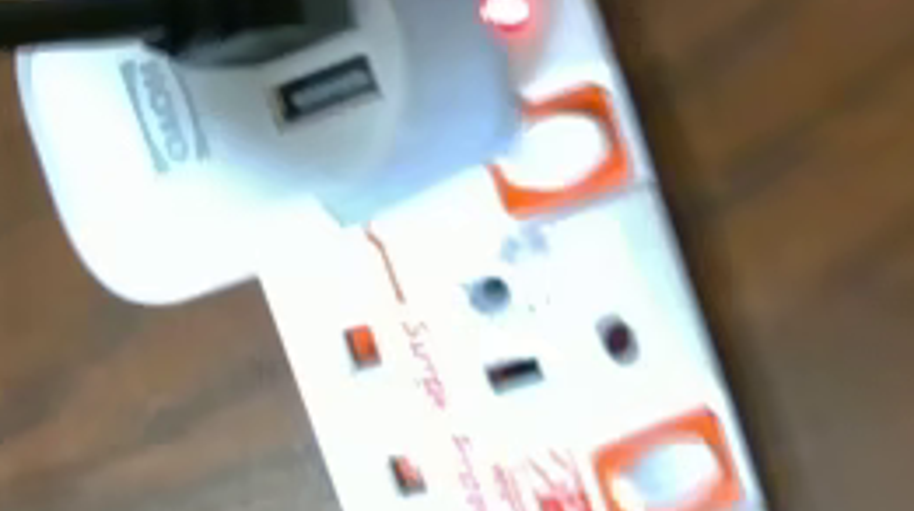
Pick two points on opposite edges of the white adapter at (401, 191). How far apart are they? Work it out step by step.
True size: about 8.3 cm
Endpoints: (121, 289), (630, 112)
Apparent size = sqrt((630 - 121)^2 + (289 - 112)^2) = 539 px
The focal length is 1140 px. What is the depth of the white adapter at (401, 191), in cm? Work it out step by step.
Depth = focal length * true size / apparent size = 1140 * 8.3 / 539 = 17.6 cm
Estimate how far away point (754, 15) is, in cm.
19.3
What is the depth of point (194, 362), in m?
0.22
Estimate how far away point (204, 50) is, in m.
0.12
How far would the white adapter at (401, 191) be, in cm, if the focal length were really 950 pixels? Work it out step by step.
Depth = focal length * true size / apparent size = 950 * 8.3 / 539 = 14.6 cm
